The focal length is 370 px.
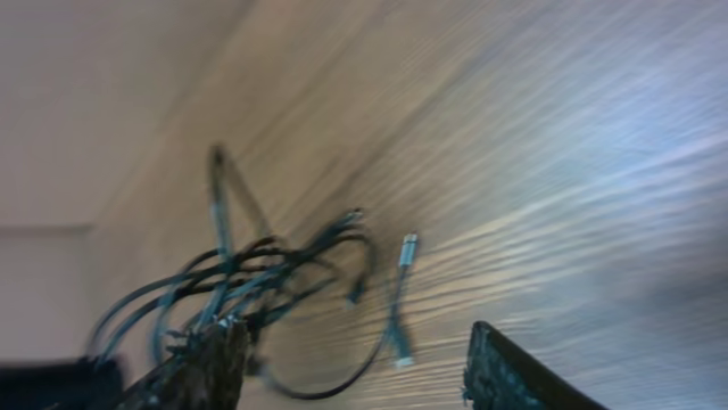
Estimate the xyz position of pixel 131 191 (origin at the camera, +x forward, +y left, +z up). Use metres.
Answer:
(0.731, 0.458, 0.022)

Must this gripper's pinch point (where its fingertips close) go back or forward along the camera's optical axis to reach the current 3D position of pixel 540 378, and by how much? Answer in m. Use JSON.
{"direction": "back", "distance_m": 0.031}

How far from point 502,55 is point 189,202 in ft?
1.611

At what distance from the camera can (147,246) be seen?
0.682 m

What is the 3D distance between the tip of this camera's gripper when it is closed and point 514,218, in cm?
19.9

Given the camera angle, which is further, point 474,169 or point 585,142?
point 474,169

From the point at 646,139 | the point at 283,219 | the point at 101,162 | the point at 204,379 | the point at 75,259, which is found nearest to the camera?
the point at 204,379

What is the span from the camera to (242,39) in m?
0.472

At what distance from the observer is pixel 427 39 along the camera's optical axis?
0.991 feet

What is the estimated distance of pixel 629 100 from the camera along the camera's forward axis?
216 millimetres

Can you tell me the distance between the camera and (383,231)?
333mm

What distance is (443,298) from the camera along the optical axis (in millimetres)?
298

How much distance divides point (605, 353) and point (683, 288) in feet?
0.191

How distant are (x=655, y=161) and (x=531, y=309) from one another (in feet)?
0.389

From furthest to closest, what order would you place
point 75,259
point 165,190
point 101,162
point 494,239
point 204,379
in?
point 75,259
point 101,162
point 165,190
point 494,239
point 204,379

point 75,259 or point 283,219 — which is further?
point 75,259

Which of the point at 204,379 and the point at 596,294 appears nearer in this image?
the point at 204,379

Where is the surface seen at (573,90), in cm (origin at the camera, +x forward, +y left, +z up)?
(23.5, -13.6, 7.2)

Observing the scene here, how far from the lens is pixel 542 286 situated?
25.0 cm

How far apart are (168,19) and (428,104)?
0.361 m

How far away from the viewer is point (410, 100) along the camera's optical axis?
31.4 centimetres

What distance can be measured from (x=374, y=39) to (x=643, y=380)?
0.320 meters

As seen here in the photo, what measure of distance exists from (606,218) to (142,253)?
744 mm

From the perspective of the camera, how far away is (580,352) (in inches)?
9.28

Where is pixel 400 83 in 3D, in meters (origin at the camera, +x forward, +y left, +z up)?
(0.318, -0.034, 0.103)

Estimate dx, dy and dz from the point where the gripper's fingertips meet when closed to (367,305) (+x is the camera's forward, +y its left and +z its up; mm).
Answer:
(252, -6, -62)

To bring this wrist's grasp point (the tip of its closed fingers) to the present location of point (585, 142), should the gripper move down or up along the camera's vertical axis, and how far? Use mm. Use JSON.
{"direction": "up", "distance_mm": 73}
